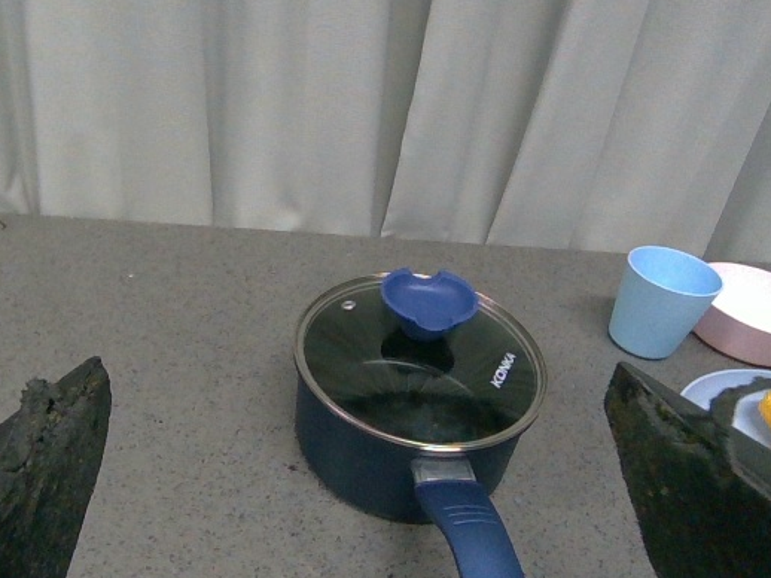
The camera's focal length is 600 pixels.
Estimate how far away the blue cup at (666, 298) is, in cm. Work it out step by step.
Physical size: about 10.2 cm
Edge pixels: (650, 358), (680, 252)
Size in pixels = sqrt((680 - 650)^2 + (358 - 252)^2) = 110 px
Depth = focal length * physical size / size in pixels = 600 * 10.2 / 110 = 55.6 cm
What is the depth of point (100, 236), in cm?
67.3
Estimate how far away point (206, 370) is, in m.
0.50
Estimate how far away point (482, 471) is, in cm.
35.9
